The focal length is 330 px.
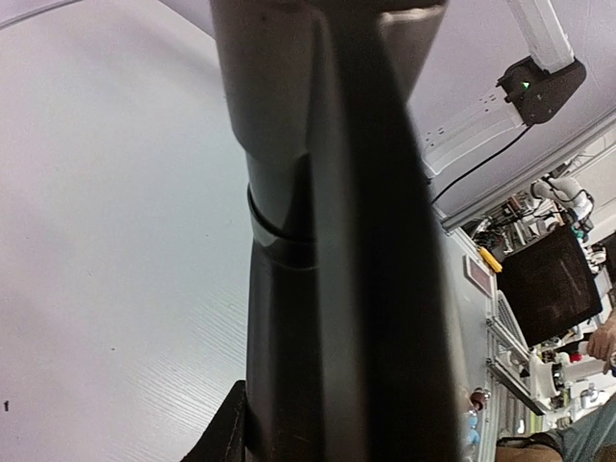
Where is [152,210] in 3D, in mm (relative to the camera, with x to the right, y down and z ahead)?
(-187, -19, 389)

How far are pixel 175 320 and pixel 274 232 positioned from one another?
1.043 feet

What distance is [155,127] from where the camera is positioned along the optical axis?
449 mm

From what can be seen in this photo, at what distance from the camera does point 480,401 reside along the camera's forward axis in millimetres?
519

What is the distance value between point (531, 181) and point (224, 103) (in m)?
0.695

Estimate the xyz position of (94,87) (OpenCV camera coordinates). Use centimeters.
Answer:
(-31.9, -21.5, 41.1)

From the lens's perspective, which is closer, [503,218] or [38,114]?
[38,114]

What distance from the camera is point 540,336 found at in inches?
47.93

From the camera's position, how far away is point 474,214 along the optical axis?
751 millimetres

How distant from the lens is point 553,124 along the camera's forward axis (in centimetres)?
54.5

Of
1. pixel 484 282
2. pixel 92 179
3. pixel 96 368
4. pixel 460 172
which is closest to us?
pixel 96 368

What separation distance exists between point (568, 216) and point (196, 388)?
2209mm

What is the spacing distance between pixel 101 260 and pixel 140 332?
0.092 m

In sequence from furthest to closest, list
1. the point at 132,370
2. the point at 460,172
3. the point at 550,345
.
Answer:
1. the point at 550,345
2. the point at 460,172
3. the point at 132,370

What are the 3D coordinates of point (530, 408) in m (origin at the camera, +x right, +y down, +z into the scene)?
(0.676, 0.536, 0.688)

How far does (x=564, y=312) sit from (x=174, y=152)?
1.686 meters

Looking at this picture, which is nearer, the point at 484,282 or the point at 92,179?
the point at 92,179

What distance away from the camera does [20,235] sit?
270 millimetres

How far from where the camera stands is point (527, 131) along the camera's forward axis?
1.923 ft

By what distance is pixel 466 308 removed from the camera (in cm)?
69.8

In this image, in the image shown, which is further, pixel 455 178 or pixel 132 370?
pixel 455 178

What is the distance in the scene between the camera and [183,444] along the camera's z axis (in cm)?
27.7

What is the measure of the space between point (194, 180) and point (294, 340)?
1.351 feet
